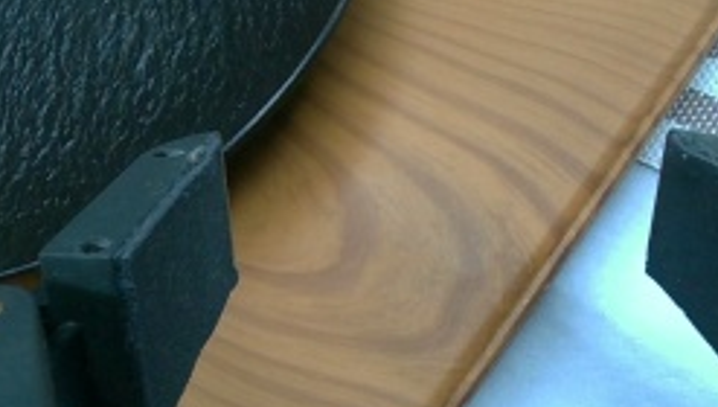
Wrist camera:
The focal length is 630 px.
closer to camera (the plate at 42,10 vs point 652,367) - point 652,367
